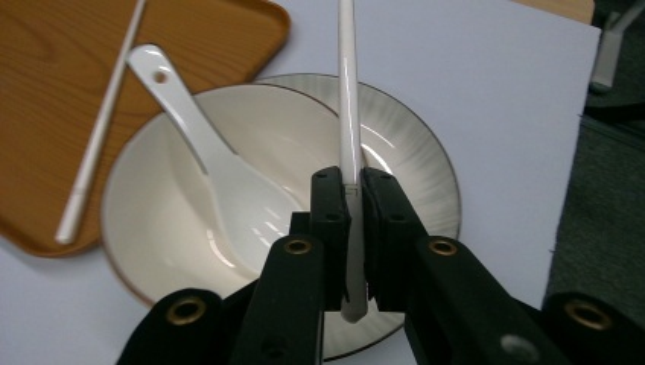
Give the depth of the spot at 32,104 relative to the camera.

25.5cm.

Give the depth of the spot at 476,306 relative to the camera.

5.4cm.

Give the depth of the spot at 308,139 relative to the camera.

17.6cm.

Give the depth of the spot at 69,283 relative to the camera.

19.2cm.

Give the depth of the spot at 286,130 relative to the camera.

17.9cm.

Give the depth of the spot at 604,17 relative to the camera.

121.7cm.

